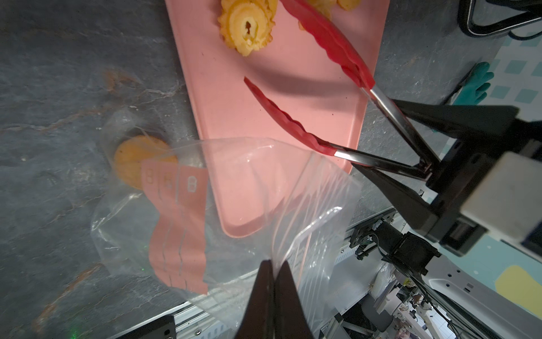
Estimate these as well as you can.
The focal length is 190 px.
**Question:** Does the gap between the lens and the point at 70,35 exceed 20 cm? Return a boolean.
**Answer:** false

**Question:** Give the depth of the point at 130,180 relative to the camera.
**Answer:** 14.6 cm

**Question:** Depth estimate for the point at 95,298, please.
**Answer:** 18.1 cm

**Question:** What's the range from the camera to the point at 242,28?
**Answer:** 14.0 cm

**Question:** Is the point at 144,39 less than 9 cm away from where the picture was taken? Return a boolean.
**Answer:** false

